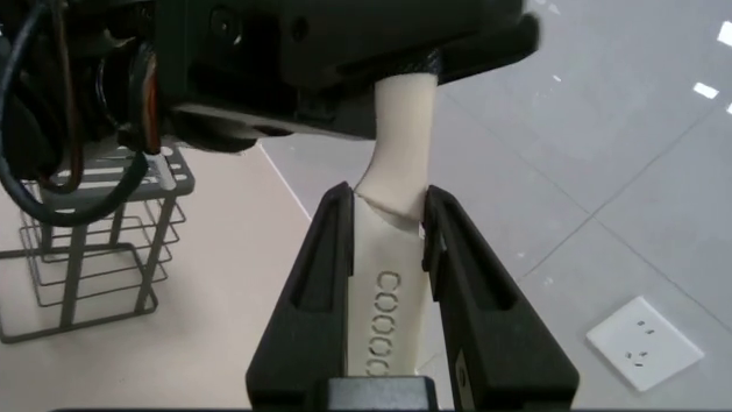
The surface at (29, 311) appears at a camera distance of 39 cm.
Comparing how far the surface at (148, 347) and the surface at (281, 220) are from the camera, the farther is the surface at (281, 220).
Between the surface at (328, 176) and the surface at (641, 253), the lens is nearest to the surface at (641, 253).
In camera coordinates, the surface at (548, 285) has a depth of 52 cm.
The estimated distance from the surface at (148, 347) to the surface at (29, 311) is 12 cm.
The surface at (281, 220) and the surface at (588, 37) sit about 55 cm from each other.
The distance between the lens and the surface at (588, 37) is 48 cm.
